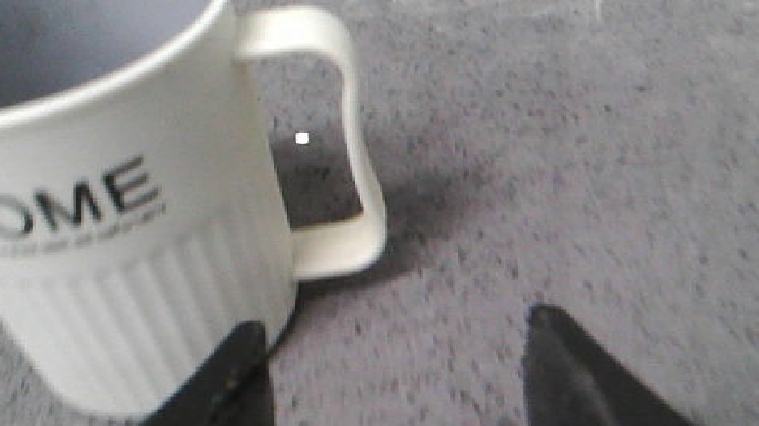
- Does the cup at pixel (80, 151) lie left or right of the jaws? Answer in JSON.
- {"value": "left"}
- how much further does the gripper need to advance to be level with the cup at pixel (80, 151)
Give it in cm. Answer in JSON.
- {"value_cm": 3.6}
